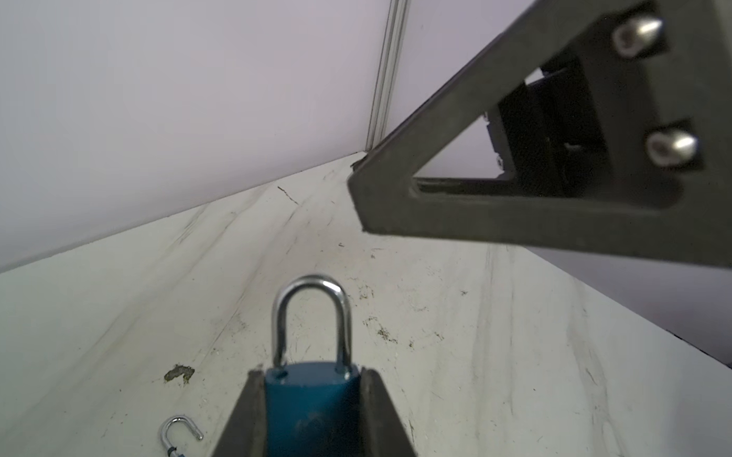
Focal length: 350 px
Of the two, the spot at pixel <282, 395> and the spot at pixel <15, 71>, which one is farther back?

spot at pixel <15, 71>

How far is the spot at pixel <282, 395> located from the spot at pixel <291, 156> (cm)?

71.1

in the picture how much farther away the spot at pixel <377, 64> is than the spot at pixel <25, 424>
[cm]

49.6

is the camera less than 30 cm away from the spot at pixel <291, 156>

No

Say how far the spot at pixel <15, 71> is from the spot at pixel <353, 284>. [cm]

51.0

Find the distance between the spot at pixel <633, 203> and the camera. [cm]

8.3

